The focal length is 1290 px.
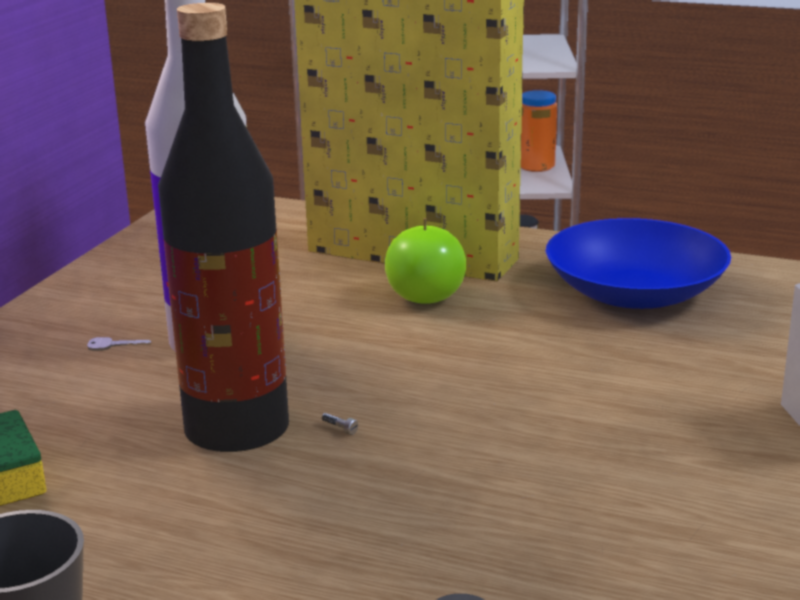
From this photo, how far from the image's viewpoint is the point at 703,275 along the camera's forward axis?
3.677ft

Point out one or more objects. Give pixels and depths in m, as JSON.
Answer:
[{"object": "bowl", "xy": [637, 261], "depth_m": 1.169}, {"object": "key", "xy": [109, 343], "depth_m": 1.051}]

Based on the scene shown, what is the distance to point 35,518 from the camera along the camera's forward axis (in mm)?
697

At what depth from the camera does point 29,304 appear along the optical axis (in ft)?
3.709

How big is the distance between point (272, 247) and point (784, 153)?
2.898 m

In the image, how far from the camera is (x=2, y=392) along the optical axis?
98.5 centimetres

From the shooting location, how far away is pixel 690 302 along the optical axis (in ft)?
3.626

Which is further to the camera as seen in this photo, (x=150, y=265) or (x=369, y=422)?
(x=150, y=265)

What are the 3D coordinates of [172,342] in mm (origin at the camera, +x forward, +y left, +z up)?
(1041, 184, -34)

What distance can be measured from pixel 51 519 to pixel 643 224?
663mm

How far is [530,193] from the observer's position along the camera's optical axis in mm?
2529

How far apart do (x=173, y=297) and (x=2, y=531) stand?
223mm

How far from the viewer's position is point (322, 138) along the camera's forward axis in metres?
1.170

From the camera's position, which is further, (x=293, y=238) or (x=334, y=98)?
(x=293, y=238)

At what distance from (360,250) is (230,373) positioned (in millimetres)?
350

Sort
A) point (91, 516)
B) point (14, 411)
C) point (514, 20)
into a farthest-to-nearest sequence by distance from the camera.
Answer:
point (514, 20)
point (14, 411)
point (91, 516)

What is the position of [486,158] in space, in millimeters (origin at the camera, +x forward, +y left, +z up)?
(1109, -74, 122)

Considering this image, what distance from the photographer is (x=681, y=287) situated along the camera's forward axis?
3.431 feet
